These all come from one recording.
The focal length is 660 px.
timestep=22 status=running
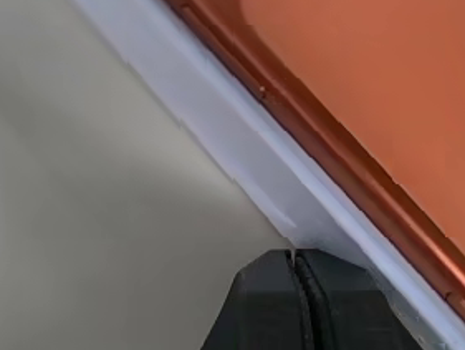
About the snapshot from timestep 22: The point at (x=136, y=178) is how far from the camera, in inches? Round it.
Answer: 4
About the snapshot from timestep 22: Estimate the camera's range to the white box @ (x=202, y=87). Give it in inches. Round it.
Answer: 4
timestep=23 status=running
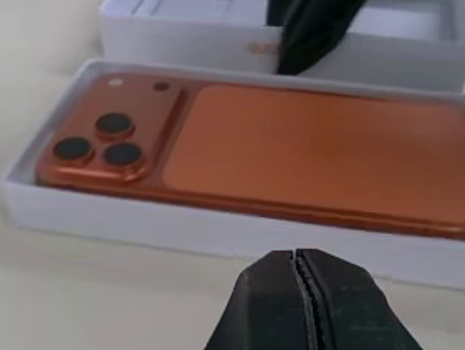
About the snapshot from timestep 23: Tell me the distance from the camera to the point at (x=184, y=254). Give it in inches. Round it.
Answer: 9
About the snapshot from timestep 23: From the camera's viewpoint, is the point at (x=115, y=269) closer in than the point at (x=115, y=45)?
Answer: yes
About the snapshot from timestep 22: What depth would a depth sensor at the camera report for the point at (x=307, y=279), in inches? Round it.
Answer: 3
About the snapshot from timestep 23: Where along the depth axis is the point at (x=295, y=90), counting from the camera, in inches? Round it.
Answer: 10
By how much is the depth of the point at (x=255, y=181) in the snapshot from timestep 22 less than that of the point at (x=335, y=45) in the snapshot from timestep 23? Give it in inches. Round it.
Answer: 8
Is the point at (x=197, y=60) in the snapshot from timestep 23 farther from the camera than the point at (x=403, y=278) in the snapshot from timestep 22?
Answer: yes
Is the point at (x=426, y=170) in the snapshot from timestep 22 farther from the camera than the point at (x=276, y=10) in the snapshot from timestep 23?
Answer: no
